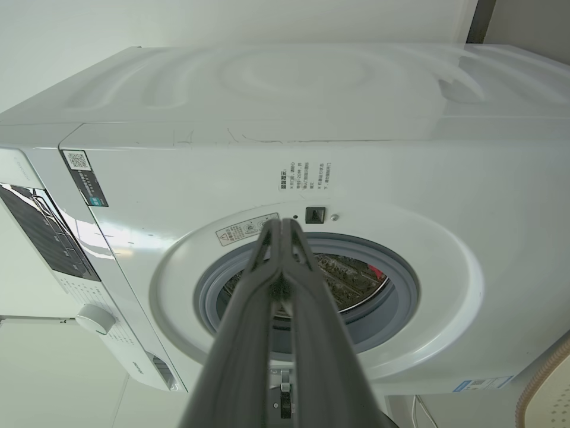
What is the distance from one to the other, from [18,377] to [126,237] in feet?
4.650

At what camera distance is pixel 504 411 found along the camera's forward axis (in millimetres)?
665

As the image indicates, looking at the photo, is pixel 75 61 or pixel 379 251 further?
pixel 75 61

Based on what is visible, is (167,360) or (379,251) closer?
(379,251)

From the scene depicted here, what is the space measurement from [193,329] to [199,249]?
202 millimetres

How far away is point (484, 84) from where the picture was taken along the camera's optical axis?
0.406 m

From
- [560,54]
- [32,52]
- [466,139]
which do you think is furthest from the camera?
[32,52]

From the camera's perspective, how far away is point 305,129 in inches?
10.89

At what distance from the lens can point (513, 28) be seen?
0.624 metres

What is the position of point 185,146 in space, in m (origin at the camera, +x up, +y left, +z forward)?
(0.061, 0.089, 0.258)

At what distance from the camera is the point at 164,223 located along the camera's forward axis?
313mm

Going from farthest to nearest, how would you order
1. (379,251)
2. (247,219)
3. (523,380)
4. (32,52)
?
(32,52) > (523,380) > (379,251) > (247,219)

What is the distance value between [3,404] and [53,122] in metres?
1.444

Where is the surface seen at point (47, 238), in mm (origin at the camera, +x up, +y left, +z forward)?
(-29, 289, 341)

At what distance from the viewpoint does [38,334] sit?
4.266 ft

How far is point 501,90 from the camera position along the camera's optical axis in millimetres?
382

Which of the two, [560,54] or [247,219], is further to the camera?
[560,54]

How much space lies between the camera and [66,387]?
1132 millimetres

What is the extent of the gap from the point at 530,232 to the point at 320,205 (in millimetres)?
244

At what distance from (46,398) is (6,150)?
1342 millimetres

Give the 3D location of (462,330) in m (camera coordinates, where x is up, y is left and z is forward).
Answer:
(-0.187, -0.284, 0.468)

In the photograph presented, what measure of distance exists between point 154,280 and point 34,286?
1233 mm

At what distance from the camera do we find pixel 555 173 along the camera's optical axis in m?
0.284
